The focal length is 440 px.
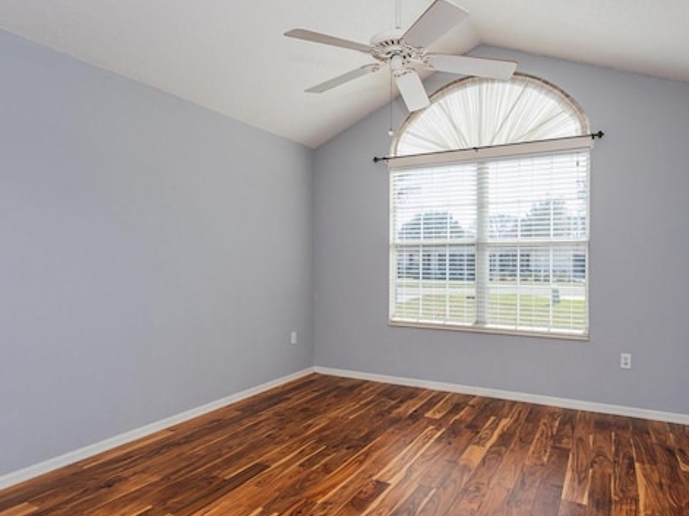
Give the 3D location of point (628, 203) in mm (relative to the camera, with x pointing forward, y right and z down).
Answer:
(3403, 2311, -439)

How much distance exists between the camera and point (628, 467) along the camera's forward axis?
252 cm

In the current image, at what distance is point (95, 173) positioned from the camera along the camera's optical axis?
3.05 meters

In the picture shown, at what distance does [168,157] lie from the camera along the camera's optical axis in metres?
3.52

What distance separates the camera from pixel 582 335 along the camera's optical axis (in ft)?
11.7

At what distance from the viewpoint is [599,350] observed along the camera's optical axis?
3.51 meters

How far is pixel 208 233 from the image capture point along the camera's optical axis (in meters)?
3.83

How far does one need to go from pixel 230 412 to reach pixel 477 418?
202cm

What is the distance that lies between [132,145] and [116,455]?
6.82ft

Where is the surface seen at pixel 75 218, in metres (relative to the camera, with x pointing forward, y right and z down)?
(2.94, -1.66, -0.24)

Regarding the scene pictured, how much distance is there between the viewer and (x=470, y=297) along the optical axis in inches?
164

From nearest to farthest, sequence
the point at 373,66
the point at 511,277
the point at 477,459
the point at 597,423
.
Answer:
the point at 373,66
the point at 477,459
the point at 597,423
the point at 511,277

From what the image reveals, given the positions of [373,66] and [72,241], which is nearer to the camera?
[373,66]

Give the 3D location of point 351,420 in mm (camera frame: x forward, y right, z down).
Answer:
(3494, 70, 1285)

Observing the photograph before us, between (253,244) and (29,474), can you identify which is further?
(253,244)

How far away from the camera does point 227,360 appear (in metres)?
3.99

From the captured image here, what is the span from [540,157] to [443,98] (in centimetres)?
113

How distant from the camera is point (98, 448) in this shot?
302 cm

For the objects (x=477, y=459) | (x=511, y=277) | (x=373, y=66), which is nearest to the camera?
(x=373, y=66)

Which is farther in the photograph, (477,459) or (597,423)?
(597,423)

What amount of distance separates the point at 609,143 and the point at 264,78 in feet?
9.35

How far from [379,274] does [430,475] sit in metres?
2.39

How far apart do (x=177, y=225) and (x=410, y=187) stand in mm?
2231
